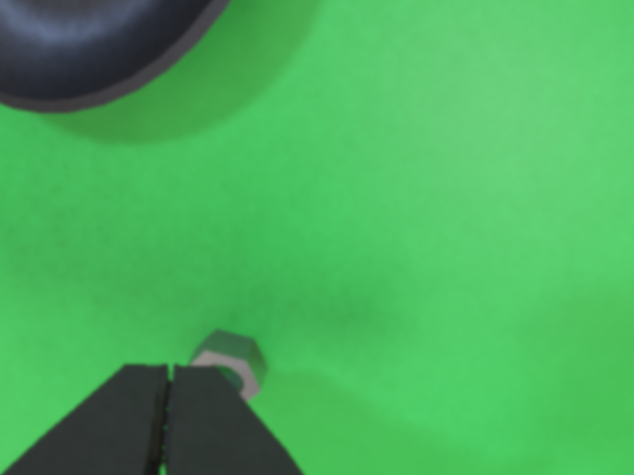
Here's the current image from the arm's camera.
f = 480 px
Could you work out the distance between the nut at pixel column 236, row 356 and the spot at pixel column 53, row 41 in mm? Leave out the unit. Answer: 91
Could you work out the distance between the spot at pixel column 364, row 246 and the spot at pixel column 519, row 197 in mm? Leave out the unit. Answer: 39
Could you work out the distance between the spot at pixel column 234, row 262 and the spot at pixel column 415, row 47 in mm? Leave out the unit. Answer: 67
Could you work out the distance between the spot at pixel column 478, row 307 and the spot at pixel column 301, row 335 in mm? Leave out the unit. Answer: 48
